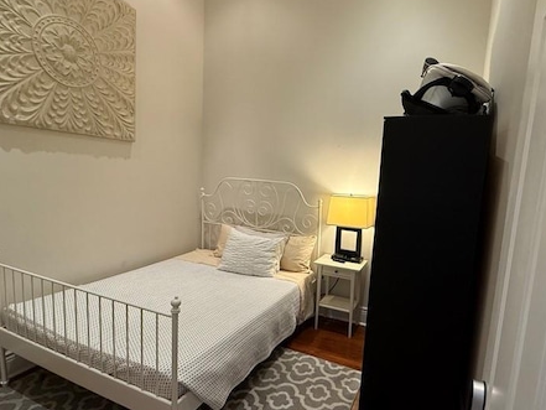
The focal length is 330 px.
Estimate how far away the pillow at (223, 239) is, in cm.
342.2
